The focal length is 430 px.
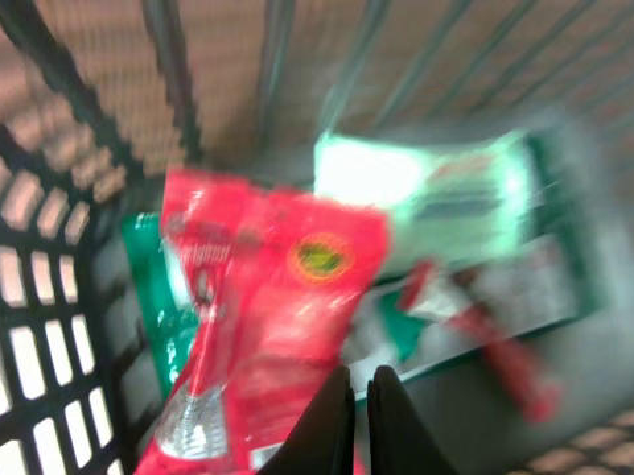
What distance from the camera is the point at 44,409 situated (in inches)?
6.79

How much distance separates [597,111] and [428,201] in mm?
150

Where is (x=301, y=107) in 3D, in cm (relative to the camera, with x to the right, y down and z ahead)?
(-0.7, -6.3, 20.9)

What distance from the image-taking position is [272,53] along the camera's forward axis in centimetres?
16.0

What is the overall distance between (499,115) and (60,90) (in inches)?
10.24

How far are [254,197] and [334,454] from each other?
167 millimetres

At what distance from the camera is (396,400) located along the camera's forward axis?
0.244 ft

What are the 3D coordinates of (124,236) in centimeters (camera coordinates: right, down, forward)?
(-10.3, 0.0, 24.1)

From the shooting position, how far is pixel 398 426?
0.07 m

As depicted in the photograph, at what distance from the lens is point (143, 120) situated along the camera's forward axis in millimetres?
185

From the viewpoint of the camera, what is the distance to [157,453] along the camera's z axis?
0.651ft

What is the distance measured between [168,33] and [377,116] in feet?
0.44

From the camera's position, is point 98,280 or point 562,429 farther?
point 562,429

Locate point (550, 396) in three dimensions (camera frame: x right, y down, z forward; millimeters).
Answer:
(162, 111, 282)

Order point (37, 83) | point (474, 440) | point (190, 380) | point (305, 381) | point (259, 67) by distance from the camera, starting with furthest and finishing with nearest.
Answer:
point (474, 440)
point (305, 381)
point (190, 380)
point (259, 67)
point (37, 83)

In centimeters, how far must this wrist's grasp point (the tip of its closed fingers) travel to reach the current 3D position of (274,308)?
12.4

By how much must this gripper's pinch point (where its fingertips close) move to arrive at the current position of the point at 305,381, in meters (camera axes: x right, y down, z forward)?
(-0.013, 0.040, 0.124)

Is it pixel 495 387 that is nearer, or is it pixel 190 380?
pixel 190 380

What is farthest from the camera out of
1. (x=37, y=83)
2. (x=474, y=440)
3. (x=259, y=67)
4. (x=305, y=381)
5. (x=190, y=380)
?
(x=474, y=440)

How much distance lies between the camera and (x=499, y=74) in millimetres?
231

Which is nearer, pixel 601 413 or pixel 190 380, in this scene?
pixel 190 380

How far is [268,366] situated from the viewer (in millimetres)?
216

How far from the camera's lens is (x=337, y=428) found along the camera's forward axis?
68 mm

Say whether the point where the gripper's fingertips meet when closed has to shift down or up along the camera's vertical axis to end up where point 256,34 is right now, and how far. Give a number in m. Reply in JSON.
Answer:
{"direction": "up", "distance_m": 0.103}

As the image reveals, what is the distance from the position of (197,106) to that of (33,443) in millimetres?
140

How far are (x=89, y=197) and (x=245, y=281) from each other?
88mm

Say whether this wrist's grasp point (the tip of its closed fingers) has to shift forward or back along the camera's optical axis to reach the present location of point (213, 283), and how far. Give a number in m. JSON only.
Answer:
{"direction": "forward", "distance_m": 0.110}
